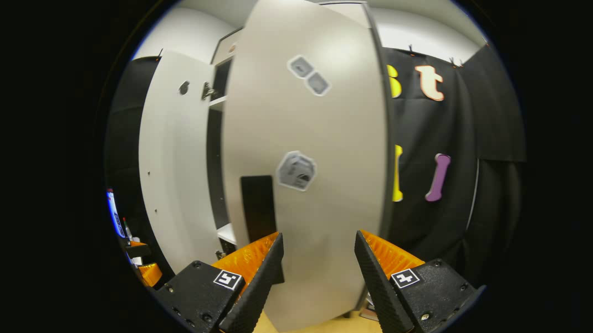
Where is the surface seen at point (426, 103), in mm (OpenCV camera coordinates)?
(704, -425, 642)

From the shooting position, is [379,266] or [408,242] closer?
[379,266]

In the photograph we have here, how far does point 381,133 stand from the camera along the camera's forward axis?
0.844 ft

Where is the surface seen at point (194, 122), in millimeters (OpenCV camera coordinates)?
(-312, -155, 410)

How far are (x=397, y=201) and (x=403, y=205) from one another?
0.160ft

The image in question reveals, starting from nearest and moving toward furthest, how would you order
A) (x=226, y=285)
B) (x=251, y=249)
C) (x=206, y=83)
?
(x=226, y=285) < (x=251, y=249) < (x=206, y=83)

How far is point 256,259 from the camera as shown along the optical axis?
0.329ft

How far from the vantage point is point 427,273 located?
0.159 feet

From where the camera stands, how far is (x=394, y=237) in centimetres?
75.0

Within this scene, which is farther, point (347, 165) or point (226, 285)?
point (347, 165)

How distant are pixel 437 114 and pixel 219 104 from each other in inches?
41.14

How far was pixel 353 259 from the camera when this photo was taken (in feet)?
0.936

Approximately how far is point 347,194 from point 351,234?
9.3cm

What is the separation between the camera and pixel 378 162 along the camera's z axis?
263 millimetres

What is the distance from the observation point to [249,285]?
6.8 cm

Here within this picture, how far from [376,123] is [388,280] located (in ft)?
0.870

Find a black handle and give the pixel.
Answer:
(258, 207)

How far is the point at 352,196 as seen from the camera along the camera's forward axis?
0.883 feet
